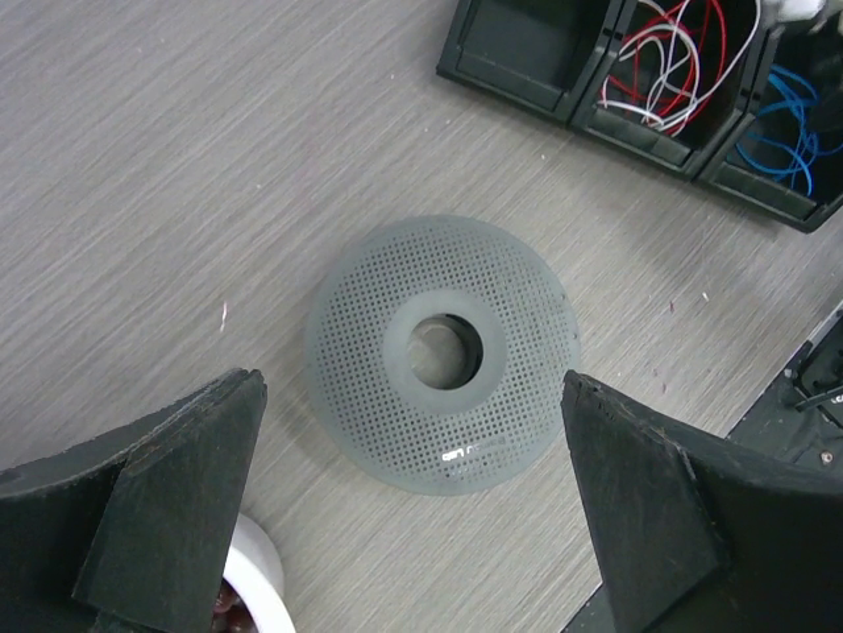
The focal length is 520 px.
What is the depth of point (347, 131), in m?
0.449
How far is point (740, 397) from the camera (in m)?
0.458
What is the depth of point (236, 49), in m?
0.447
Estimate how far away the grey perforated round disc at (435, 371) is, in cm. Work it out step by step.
Real size ≈ 19.6 cm
Endpoints: (403, 487), (477, 222)
Size in pixels = √((477 - 403)² + (487 - 222)²) = 275 px
Distance = focal length × real size / size in pixels = 520 × 19.6 / 275 = 37.1 cm
